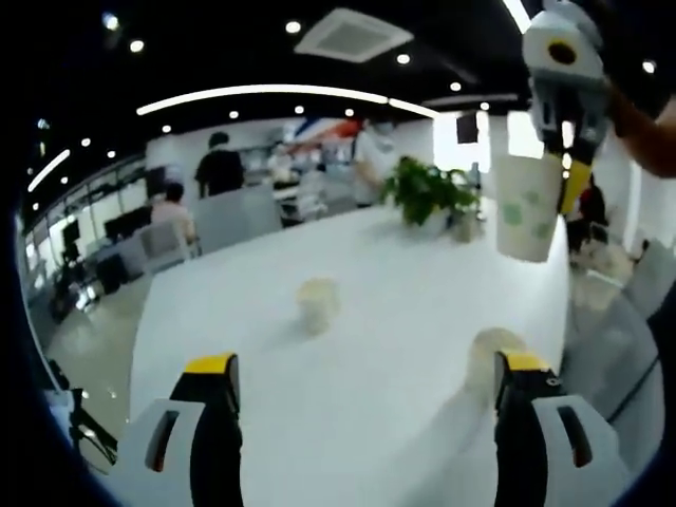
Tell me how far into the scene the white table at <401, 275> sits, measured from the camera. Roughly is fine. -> approx. 23 inches
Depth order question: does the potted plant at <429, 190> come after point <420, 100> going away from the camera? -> no
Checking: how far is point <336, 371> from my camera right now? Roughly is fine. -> approx. 13 inches
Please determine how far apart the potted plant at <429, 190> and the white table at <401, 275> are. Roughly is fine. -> approx. 13 inches
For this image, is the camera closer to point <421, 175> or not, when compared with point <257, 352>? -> no
